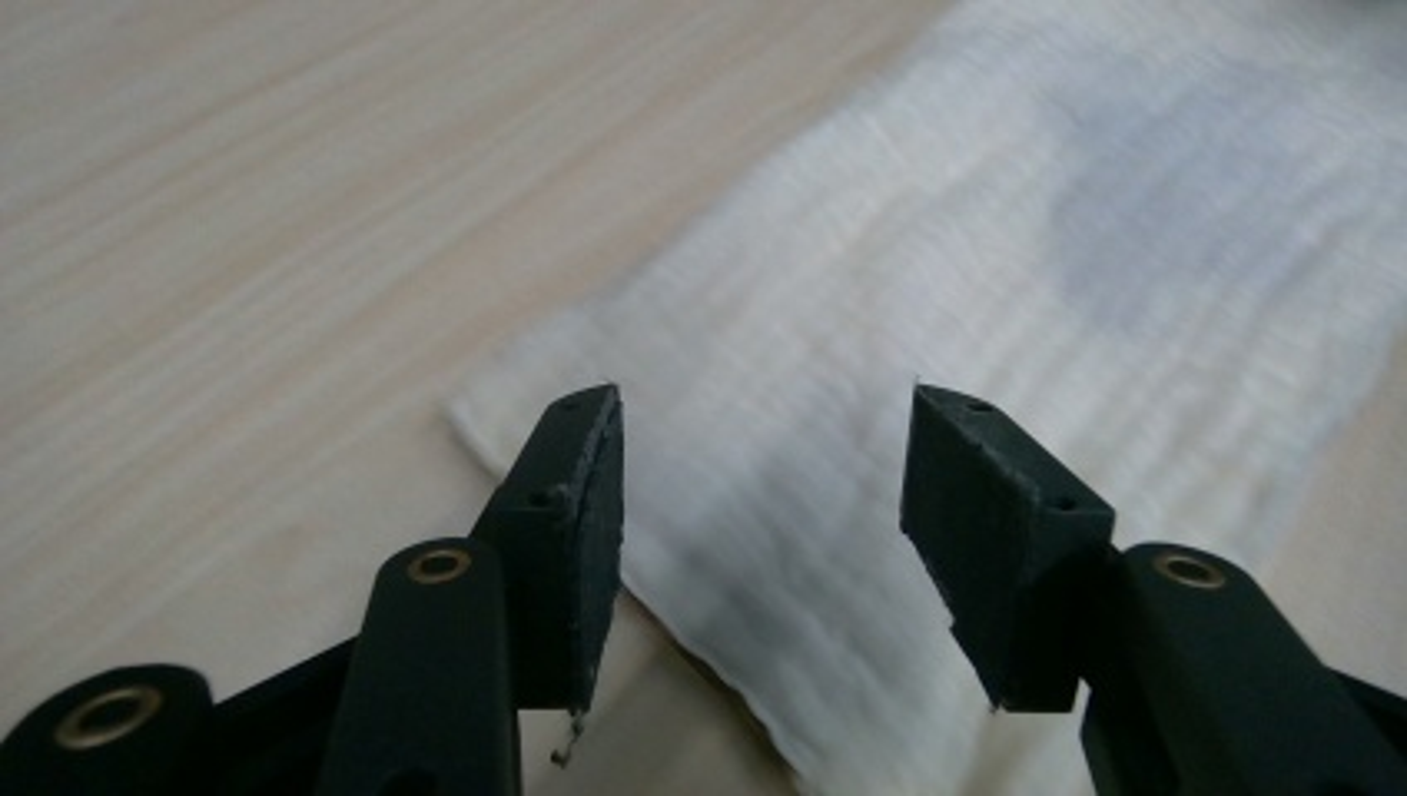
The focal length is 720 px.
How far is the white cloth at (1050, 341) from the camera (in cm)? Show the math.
Physical span ≈ 14.5 cm
Opposite edges: (831, 116), (1264, 561)
Span in the image = sqrt((1264 - 831)^2 + (561 - 116)^2) = 621 px
Distance = focal length * physical span / span in the image = 720 * 14.5 / 621 = 16.8 cm
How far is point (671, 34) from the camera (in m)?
0.210
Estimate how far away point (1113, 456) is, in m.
0.155
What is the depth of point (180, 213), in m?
0.174
